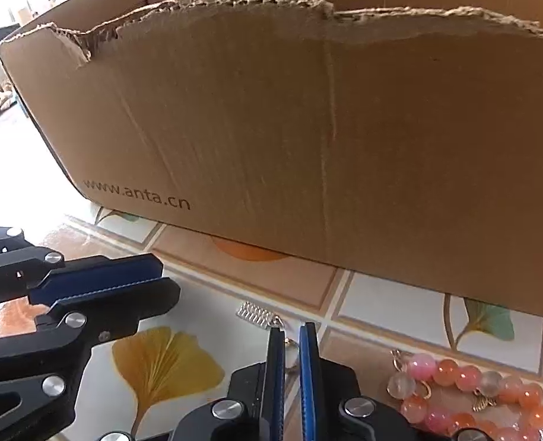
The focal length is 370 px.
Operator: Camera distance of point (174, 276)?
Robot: The camera is separated from point (174, 276) by 0.163m.
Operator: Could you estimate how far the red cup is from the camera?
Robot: This photo doesn't show any red cup.
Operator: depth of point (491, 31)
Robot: Point (491, 31) appears at a camera distance of 0.063m.
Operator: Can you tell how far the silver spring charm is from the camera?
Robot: The distance between the lens and the silver spring charm is 0.145m.
